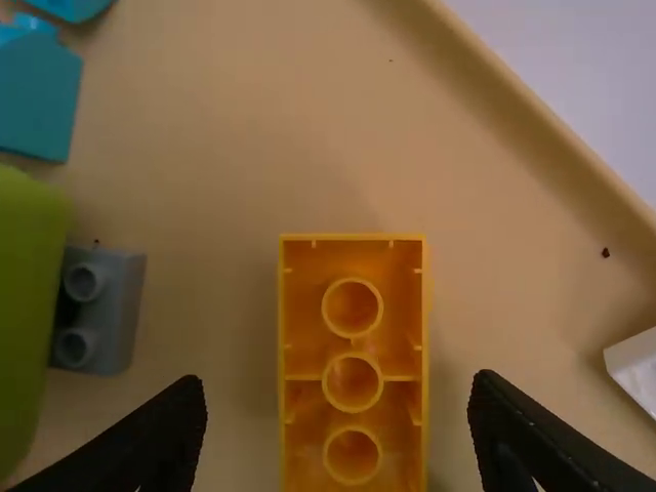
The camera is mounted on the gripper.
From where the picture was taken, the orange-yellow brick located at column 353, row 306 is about 3.6 inches away.
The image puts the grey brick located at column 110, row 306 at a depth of 4.1 inches.
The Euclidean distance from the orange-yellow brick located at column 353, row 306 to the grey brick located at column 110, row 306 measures 2.5 inches.
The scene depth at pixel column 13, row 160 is 4.4 inches.
